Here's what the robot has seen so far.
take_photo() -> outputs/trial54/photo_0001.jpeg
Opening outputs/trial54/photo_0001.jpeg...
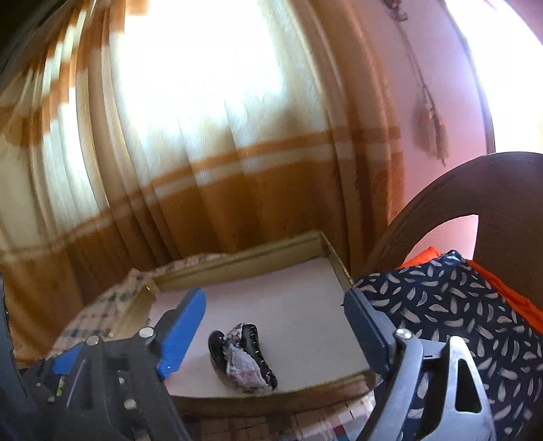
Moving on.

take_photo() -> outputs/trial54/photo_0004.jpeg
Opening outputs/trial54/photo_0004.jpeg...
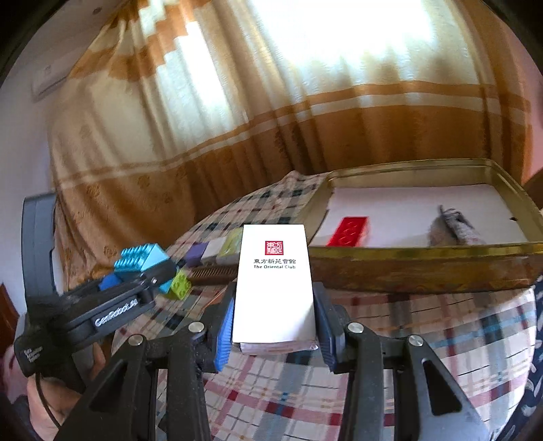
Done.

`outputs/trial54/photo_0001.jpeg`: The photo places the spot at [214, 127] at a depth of 48.4 centimetres.
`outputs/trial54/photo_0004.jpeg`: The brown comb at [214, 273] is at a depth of 27.0 centimetres.
